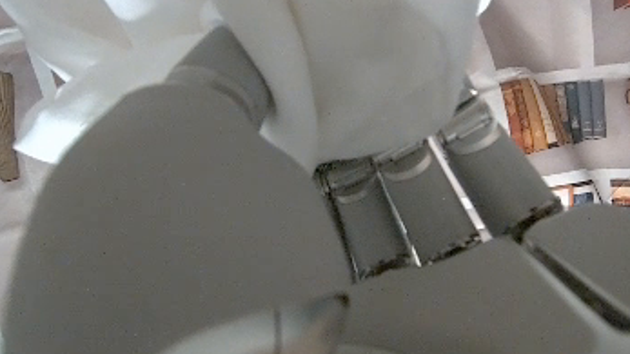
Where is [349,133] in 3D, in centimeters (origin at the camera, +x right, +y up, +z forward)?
(0.9, 1.1, 10.6)

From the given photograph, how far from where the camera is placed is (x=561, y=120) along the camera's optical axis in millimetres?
630

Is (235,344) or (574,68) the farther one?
(574,68)

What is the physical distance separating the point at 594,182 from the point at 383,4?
0.690 meters

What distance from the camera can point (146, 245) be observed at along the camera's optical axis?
52 mm

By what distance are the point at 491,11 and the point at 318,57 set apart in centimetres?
62.0

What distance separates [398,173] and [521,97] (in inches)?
22.46

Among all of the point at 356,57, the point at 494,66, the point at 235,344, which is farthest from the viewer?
the point at 494,66

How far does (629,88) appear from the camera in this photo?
618 mm

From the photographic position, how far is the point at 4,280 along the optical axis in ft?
1.763

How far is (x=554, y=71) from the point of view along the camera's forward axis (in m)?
0.643

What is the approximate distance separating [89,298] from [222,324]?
16mm

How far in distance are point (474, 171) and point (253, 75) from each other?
6.0cm

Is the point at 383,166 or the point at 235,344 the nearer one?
the point at 235,344

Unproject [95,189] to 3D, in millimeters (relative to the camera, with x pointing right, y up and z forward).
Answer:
(-29, -2, 56)

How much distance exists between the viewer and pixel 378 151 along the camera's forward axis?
0.359 ft

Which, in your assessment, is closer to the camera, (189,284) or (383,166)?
(189,284)

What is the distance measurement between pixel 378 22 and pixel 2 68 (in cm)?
57.7

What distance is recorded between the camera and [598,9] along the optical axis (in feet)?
1.985

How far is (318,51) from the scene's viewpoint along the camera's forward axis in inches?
3.78

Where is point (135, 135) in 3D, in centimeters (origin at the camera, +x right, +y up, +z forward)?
(-2.7, 0.6, 6.2)

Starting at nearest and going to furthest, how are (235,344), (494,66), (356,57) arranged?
1. (235,344)
2. (356,57)
3. (494,66)

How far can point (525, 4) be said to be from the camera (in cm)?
63.1
